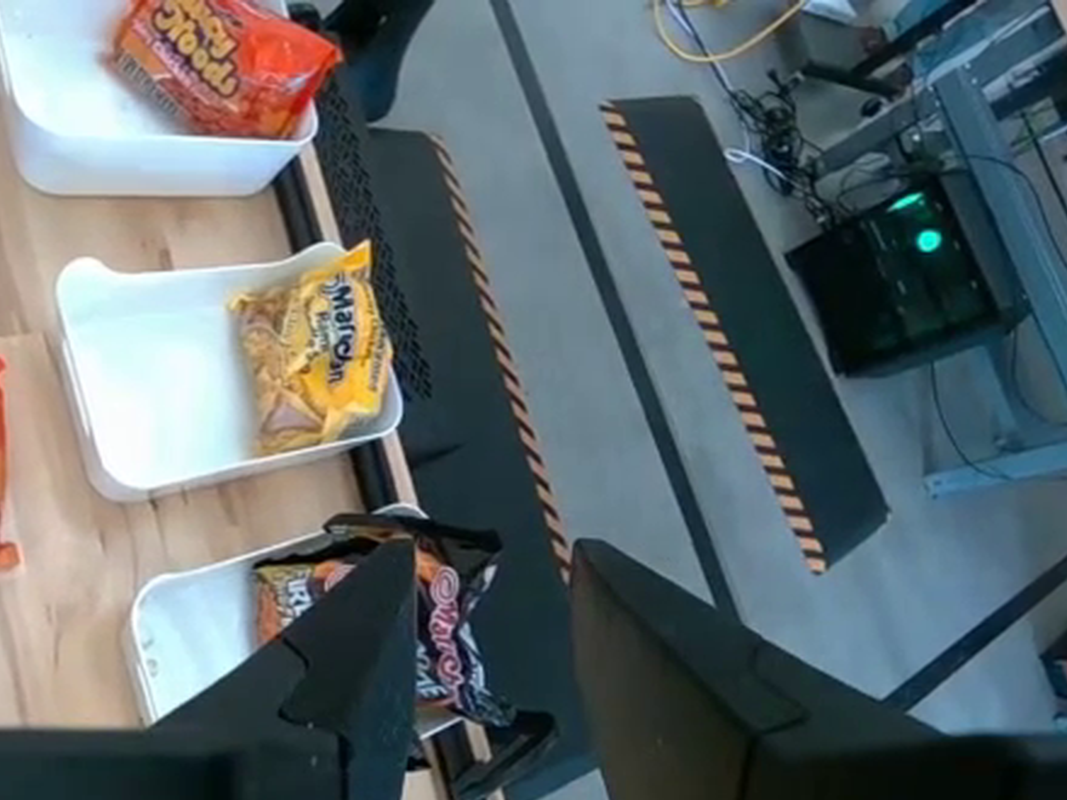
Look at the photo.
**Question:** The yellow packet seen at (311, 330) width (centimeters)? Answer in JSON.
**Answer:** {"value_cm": 9.7}

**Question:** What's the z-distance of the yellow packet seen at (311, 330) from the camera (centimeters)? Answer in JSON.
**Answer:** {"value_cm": 50.3}

